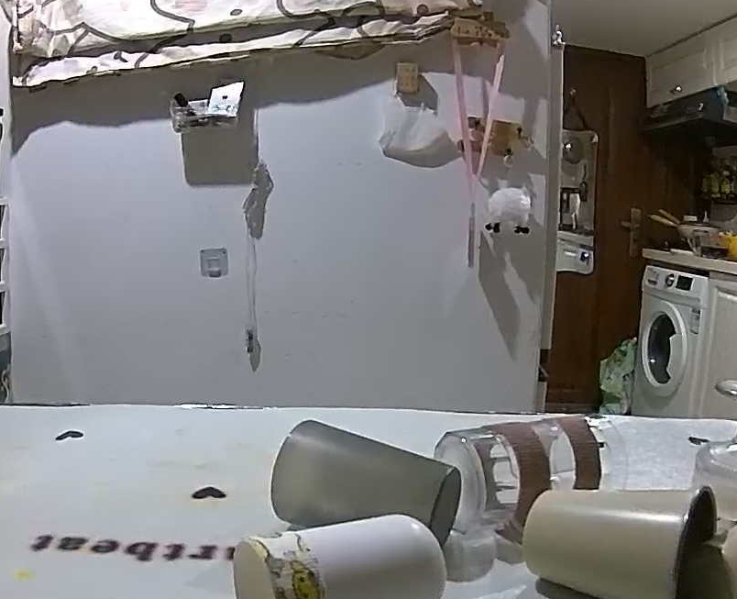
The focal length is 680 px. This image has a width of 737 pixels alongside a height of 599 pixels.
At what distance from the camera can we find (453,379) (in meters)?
1.358

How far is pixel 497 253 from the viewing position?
4.376ft

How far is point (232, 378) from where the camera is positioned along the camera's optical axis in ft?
4.449

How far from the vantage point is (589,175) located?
10.981 ft

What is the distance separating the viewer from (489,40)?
1253 mm

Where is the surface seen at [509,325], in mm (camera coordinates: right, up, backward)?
(281, -47, -1350)

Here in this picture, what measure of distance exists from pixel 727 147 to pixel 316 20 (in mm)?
2699

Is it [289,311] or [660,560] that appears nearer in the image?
[660,560]

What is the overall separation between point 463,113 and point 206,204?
526 millimetres

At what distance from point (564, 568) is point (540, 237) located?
1.037 meters

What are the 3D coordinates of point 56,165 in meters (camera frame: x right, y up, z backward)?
(-0.641, 0.304, -1.307)

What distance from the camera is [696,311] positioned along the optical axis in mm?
2621

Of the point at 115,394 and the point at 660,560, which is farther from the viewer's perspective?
the point at 115,394

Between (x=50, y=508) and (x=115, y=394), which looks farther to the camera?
(x=115, y=394)

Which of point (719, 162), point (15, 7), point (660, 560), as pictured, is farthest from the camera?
point (719, 162)

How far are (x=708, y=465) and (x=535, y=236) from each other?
3.136 feet

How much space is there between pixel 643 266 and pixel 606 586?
10.771 ft

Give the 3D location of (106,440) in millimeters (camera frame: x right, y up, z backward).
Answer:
(-260, -132, -630)

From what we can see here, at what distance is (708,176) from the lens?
330.9cm

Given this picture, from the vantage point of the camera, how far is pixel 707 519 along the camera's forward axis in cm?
32.9

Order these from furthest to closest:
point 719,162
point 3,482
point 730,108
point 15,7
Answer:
point 719,162 > point 730,108 > point 15,7 > point 3,482

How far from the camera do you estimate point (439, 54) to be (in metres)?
1.276

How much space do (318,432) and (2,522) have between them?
0.252 meters
